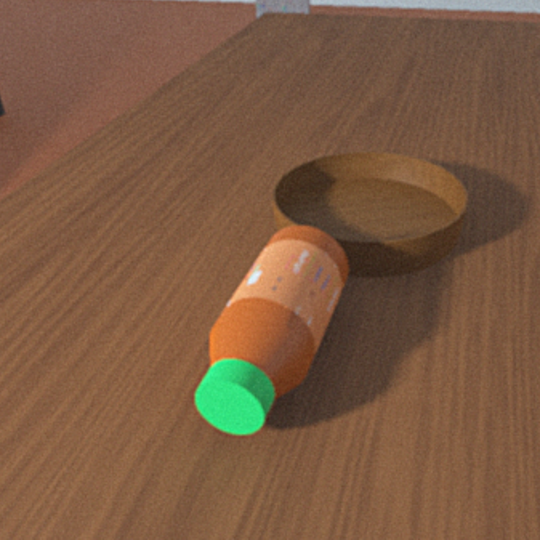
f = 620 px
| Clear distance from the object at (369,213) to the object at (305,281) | 23 mm |
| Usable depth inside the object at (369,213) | 20 mm |
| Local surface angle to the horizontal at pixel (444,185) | 85 degrees |
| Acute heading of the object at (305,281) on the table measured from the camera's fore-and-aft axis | 22 degrees |
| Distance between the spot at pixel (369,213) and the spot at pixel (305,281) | 140 mm |
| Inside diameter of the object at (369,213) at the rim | 123 mm |
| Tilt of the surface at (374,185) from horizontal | 2 degrees |
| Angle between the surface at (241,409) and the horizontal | 90 degrees |
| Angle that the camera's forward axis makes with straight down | 56 degrees |
